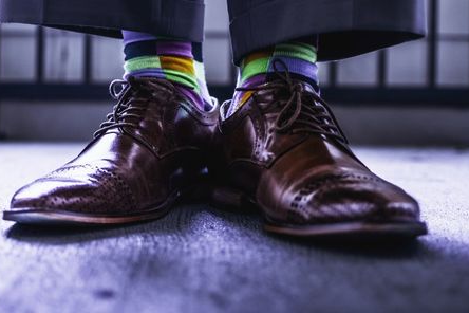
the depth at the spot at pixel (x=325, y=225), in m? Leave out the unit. 0.622
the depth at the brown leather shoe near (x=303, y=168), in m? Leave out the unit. 0.678
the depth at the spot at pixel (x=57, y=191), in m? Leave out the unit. 0.674
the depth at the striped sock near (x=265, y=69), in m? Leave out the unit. 0.792
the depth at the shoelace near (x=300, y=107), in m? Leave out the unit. 0.729
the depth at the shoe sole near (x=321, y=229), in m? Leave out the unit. 0.623
